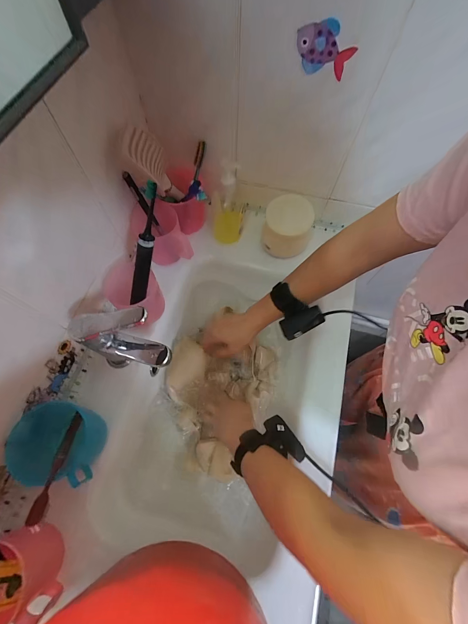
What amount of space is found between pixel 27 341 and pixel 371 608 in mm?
447

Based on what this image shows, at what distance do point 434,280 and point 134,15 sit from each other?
2.135 feet

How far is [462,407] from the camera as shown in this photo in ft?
0.641

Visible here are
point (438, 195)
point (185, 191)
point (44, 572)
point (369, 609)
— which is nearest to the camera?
point (369, 609)

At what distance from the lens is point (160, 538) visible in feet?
1.446

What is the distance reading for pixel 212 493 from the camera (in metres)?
0.496

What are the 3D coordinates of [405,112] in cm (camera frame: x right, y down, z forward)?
(25.5, -29.7, 40.8)

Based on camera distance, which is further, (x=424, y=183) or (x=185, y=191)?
(x=185, y=191)

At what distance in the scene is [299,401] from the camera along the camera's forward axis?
0.544 m

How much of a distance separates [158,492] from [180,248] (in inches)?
17.78

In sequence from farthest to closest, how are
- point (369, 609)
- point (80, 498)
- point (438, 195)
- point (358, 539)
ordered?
point (80, 498)
point (438, 195)
point (358, 539)
point (369, 609)

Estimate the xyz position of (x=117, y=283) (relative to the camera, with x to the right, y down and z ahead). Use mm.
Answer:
(-219, -53, 515)

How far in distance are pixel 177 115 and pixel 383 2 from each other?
1.090ft

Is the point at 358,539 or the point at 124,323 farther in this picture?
the point at 124,323

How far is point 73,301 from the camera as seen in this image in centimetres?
43.6

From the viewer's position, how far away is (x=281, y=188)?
567mm

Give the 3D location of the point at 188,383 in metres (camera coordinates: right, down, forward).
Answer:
(-0.093, 0.146, 0.557)

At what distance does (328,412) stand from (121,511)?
0.393 metres

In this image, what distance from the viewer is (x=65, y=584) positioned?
15.06 inches

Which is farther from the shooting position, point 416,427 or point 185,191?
point 185,191

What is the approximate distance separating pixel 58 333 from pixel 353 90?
58.4cm

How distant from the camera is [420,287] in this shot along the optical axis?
10.30 inches

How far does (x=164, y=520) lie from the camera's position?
0.458 meters
